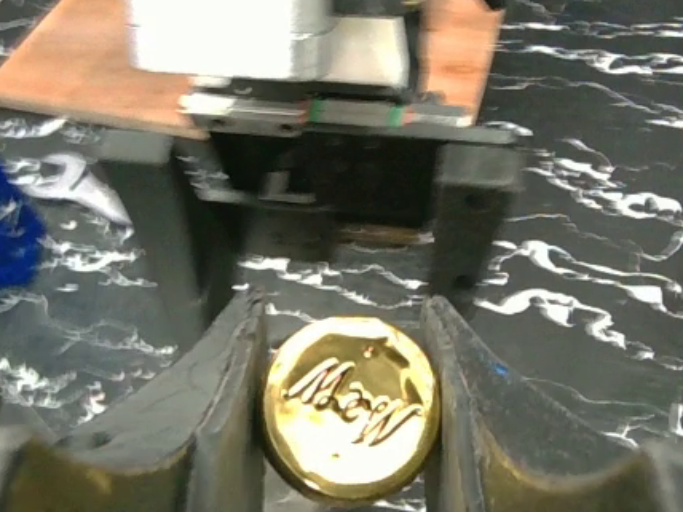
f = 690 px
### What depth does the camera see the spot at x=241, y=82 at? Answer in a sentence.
The spot at x=241, y=82 is at a depth of 19.0 centimetres.

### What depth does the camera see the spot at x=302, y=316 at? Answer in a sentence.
The spot at x=302, y=316 is at a depth of 47.1 centimetres.

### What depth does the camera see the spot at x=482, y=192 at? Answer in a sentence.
The spot at x=482, y=192 is at a depth of 18.0 centimetres.

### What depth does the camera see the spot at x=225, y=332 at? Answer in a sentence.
The spot at x=225, y=332 is at a depth of 11.6 centimetres.

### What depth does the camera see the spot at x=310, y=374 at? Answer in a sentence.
The spot at x=310, y=374 is at a depth of 10.6 centimetres.

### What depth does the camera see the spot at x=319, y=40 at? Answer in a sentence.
The spot at x=319, y=40 is at a depth of 14.2 centimetres.

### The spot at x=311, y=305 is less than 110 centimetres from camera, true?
yep

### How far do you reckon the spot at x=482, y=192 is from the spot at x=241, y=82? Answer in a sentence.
The spot at x=241, y=82 lies at a distance from the spot at x=482, y=192 of about 7.3 centimetres.

